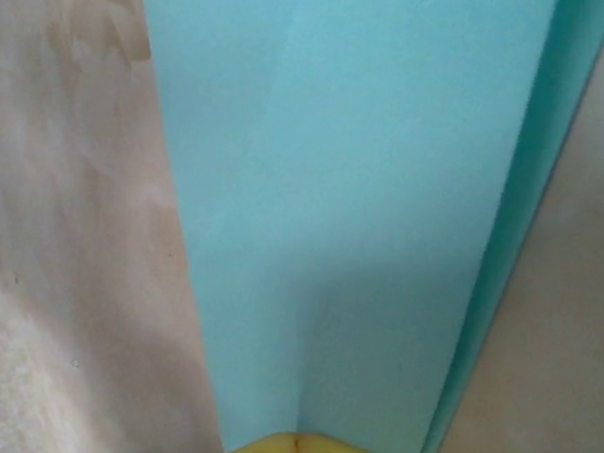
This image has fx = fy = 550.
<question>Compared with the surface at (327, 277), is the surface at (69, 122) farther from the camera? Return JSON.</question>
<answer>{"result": true}</answer>
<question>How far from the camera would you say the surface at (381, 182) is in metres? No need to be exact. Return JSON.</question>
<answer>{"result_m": 0.07}</answer>
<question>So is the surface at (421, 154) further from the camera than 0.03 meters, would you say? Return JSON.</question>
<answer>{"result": true}</answer>
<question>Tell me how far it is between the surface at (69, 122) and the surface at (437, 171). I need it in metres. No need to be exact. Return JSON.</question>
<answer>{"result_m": 0.11}</answer>
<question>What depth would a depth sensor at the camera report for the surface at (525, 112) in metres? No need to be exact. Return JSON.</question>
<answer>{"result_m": 0.06}</answer>
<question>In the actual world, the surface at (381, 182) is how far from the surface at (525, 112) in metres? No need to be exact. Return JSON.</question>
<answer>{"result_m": 0.02}</answer>
